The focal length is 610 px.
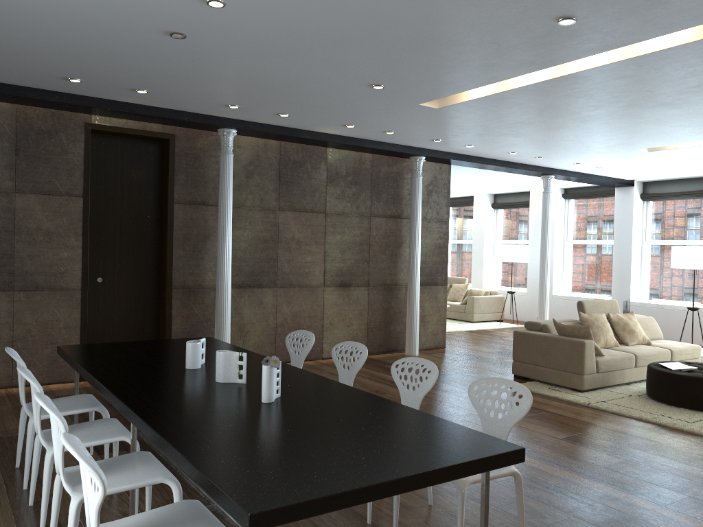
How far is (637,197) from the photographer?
1176cm

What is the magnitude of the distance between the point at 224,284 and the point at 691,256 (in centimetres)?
728

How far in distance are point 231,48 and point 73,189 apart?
2958mm

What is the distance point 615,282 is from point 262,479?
11389mm

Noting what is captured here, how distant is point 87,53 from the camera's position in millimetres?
4794

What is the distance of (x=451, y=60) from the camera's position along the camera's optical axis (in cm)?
472

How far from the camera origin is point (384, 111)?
255 inches

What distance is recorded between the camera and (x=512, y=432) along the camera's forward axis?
515 cm

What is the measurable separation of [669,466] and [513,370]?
3.03 meters

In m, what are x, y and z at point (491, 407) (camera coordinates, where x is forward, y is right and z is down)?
(3.22, 0.74, 0.76)

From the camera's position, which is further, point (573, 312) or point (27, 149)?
point (573, 312)

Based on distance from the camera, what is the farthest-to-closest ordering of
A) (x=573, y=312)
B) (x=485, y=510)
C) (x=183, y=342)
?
(x=573, y=312), (x=183, y=342), (x=485, y=510)

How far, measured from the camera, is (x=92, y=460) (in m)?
1.98

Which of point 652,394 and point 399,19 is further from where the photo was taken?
point 652,394

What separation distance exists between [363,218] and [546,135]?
267 centimetres

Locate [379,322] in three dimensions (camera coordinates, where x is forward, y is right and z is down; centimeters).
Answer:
(887, 41, 87)

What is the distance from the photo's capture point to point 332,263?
8387mm

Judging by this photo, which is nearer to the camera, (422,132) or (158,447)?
(158,447)

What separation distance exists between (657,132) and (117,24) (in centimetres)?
605

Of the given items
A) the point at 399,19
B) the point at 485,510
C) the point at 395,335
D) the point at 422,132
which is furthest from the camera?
the point at 395,335

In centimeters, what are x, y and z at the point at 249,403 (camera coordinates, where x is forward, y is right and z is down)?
(300, -50, 69)

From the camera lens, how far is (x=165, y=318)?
23.4 feet

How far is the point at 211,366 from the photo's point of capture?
3.91m
